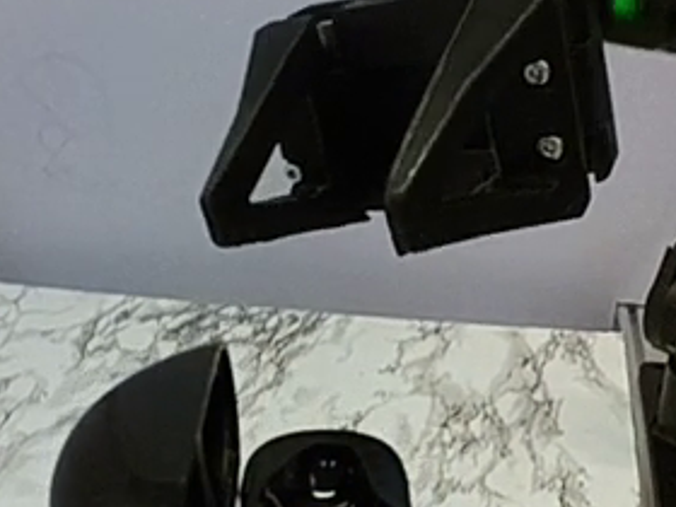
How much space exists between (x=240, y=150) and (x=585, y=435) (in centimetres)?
45.0

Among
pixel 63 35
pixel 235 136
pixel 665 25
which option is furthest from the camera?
pixel 63 35

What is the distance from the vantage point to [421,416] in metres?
0.613

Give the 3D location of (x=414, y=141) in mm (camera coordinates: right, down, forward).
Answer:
(18, -26, 188)

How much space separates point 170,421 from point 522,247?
701 mm

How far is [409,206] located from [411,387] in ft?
1.599

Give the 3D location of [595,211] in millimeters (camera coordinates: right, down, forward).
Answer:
(240, -39, 737)

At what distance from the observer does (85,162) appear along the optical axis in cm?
84.5

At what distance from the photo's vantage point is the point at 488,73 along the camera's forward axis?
19.6cm

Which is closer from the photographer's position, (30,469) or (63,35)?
(30,469)

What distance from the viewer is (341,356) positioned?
0.700 meters

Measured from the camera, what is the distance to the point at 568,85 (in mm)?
215

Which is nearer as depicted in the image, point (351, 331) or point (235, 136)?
point (235, 136)

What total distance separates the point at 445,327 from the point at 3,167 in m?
0.525

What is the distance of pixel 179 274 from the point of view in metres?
0.869

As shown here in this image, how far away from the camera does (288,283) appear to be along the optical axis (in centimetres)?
83.9

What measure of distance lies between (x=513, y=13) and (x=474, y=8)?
0.012 m

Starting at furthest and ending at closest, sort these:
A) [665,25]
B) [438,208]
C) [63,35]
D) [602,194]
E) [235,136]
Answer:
[63,35], [602,194], [665,25], [235,136], [438,208]

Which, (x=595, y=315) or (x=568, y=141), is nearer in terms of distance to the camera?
(x=568, y=141)

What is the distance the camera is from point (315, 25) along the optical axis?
24.4 centimetres

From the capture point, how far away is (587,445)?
56.5cm

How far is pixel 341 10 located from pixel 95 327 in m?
0.593

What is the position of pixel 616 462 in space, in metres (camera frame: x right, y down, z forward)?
(0.198, 0.148, 0.544)
